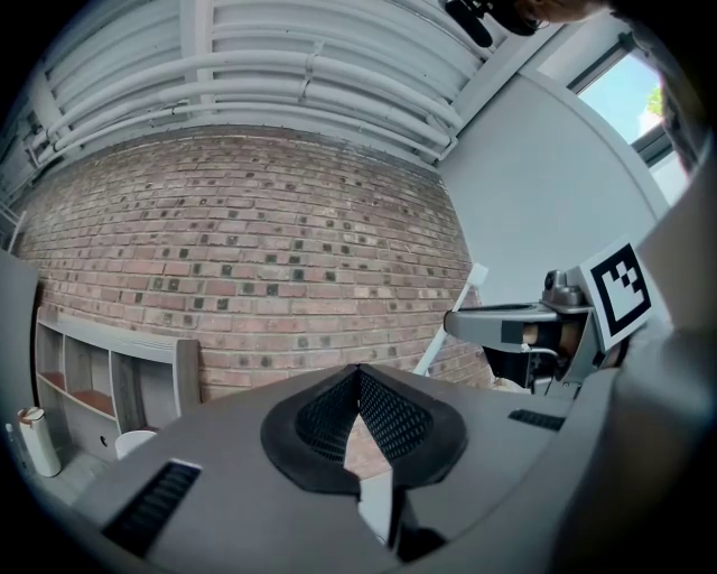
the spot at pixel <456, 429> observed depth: 4 cm.
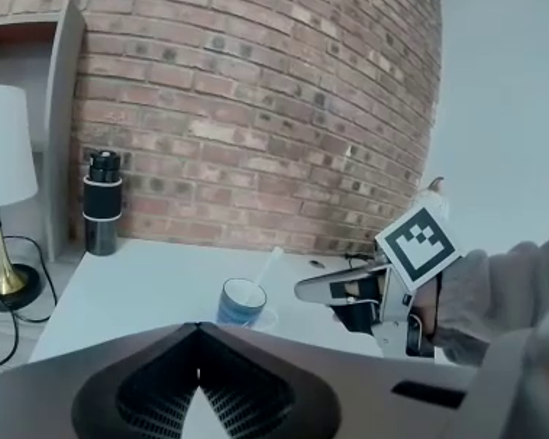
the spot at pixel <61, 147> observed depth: 32 cm.
